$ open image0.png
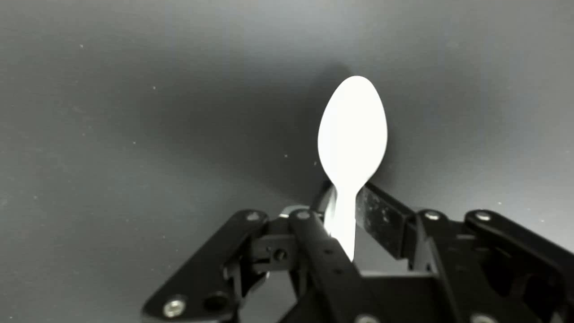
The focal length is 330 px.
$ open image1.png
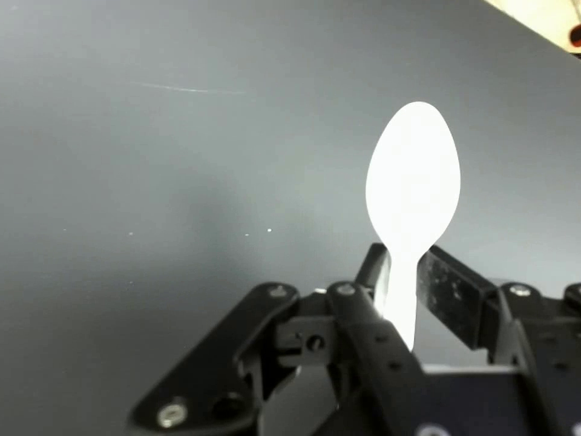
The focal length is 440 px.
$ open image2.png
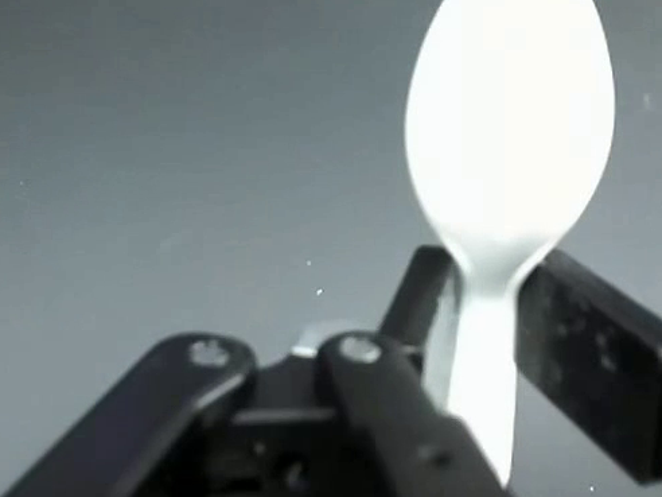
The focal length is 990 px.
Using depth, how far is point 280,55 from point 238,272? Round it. Approximately 0.12m.
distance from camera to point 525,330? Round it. Approximately 0.17m.
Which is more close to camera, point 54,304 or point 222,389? Point 222,389.
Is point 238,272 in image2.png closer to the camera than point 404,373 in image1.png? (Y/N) N.
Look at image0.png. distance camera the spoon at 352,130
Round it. Approximately 0.15m.
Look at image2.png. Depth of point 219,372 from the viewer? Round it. Approximately 0.12m.
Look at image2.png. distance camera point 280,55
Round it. Approximately 0.46m.
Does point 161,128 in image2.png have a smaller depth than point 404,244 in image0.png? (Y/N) N.
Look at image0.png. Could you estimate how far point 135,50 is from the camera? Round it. Approximately 0.15m.
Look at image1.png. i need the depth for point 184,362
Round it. Approximately 0.10m.
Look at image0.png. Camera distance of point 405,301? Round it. Approximately 0.09m.
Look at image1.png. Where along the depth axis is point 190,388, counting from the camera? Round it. Approximately 0.09m.
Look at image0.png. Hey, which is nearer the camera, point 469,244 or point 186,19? Point 469,244.
